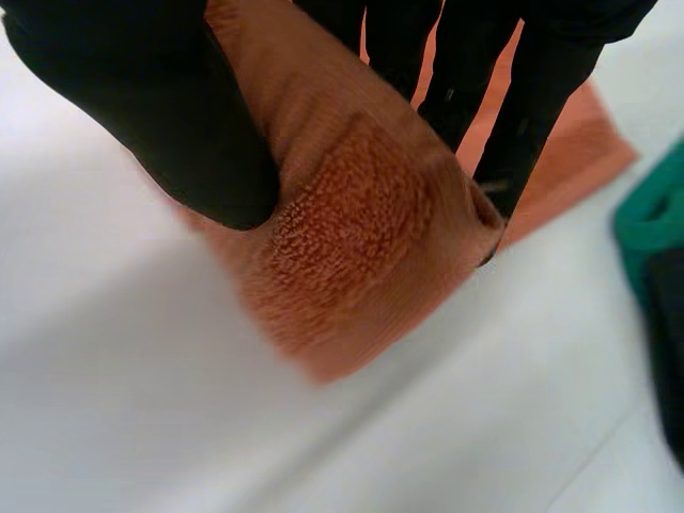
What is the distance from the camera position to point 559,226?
25.5cm

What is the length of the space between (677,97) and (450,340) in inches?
11.24

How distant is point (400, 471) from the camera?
0.652ft

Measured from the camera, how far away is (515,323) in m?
0.23

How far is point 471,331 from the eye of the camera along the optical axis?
0.22 metres

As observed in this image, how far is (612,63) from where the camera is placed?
31.1 cm

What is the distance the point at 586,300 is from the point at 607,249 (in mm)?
40

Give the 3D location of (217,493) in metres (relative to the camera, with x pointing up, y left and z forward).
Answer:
(-0.102, 0.051, 0.177)

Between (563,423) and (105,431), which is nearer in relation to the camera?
(105,431)

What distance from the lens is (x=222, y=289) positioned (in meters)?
0.19

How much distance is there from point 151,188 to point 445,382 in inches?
6.74

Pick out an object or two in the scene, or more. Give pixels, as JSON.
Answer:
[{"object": "towel", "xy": [363, 236]}]

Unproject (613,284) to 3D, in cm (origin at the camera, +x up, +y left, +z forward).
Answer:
(-2.0, -17.0, 25.7)

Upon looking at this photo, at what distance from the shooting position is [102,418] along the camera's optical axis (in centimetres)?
17.2

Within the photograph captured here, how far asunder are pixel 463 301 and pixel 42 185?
0.21 metres

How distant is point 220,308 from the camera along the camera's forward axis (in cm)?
19.2
